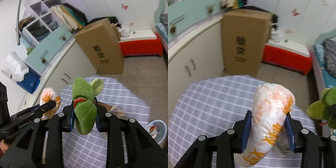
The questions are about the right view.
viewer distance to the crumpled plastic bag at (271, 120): 3.6 inches
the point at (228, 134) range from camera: 3.0 inches
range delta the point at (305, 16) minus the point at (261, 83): 24.0 inches
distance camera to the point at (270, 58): 55.8 inches
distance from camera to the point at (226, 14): 29.0 inches
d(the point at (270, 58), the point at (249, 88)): 43.8 inches
